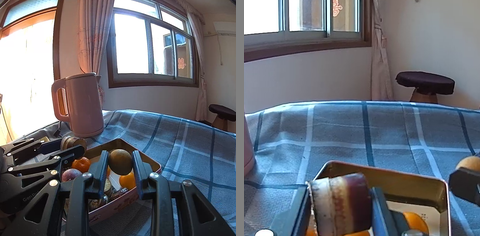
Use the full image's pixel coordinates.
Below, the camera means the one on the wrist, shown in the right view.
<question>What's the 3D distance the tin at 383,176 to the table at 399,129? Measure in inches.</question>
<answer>6.5 inches</answer>
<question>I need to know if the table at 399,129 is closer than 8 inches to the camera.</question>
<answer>no</answer>
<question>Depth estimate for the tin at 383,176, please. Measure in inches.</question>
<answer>10.2 inches</answer>
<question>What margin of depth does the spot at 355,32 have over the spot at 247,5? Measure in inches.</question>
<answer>44.2 inches</answer>
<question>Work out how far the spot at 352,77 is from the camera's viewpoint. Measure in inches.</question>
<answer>84.7 inches</answer>
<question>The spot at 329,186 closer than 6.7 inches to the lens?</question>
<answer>yes</answer>
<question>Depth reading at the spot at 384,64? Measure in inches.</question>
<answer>95.9 inches</answer>
